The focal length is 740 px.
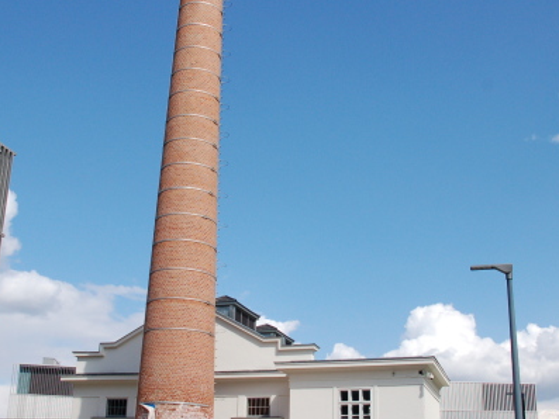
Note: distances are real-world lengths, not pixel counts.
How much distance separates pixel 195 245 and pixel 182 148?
12.9ft

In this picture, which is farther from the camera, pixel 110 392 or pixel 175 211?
pixel 110 392

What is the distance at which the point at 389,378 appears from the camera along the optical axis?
1111 inches

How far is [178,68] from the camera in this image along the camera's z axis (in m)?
30.0

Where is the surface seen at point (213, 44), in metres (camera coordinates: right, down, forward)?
(-2.75, -6.86, 30.67)

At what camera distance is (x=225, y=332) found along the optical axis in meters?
35.0

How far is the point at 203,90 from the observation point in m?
29.6

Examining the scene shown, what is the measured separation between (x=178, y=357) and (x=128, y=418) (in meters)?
9.32

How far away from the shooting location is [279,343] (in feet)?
112

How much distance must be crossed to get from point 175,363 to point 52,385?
3337 cm

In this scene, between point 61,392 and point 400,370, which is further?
point 61,392

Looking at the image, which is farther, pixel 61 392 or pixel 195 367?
pixel 61 392

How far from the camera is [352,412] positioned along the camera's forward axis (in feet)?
92.9

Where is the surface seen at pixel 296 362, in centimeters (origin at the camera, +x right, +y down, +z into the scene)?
(68, 614, 2958)

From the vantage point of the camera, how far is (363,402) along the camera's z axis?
92.8 ft

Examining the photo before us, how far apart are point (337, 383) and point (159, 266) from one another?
832 cm

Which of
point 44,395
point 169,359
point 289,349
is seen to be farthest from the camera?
point 44,395

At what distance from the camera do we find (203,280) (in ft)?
89.3

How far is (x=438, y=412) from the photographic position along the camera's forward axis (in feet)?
106

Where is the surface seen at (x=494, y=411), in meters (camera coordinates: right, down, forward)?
(16.29, 15.29, 55.72)

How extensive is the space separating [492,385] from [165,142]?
129 feet

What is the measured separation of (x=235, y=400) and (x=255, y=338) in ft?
10.4

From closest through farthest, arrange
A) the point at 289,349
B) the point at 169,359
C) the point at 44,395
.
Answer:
the point at 169,359, the point at 289,349, the point at 44,395
